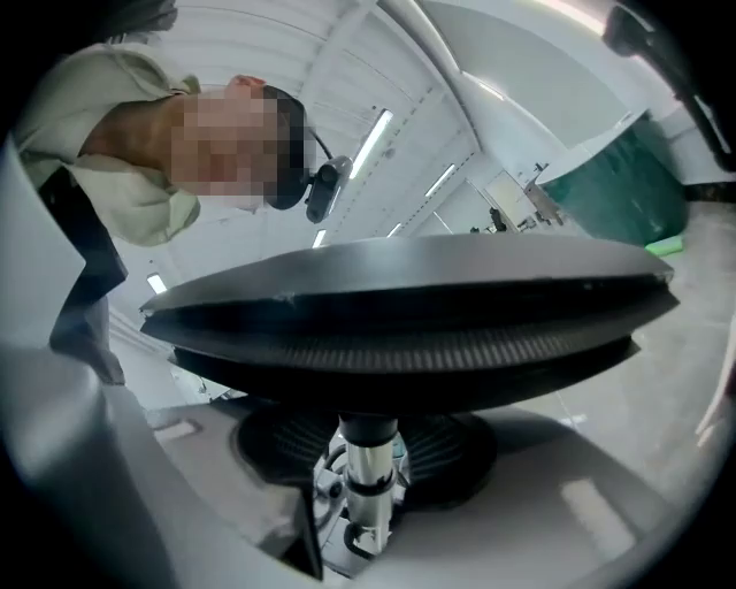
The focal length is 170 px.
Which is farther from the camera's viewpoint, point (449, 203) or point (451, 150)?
point (449, 203)

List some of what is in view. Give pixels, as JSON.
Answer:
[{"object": "wand", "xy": [368, 461]}]

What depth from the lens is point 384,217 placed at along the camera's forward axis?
5188mm

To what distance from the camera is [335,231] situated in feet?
14.093

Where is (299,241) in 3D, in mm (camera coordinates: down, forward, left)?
(-1238, 3745, 1609)

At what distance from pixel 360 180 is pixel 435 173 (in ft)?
8.997

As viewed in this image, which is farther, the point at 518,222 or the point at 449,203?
the point at 449,203

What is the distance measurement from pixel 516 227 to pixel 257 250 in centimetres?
685.4

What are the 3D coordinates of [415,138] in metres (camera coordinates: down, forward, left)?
(-3.205, 2.776, -0.955)

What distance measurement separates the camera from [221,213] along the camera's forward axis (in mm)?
1943

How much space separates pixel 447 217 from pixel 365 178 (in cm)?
411.9

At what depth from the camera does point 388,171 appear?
3.363m

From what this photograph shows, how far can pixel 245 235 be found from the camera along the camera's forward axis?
2.587 m

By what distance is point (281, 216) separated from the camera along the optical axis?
9.186 ft

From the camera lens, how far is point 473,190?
4.995 meters

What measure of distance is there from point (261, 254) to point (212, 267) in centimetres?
103.1

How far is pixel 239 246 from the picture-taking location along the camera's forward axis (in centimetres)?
271.1

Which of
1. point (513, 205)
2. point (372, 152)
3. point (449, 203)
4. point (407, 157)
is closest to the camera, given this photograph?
point (372, 152)
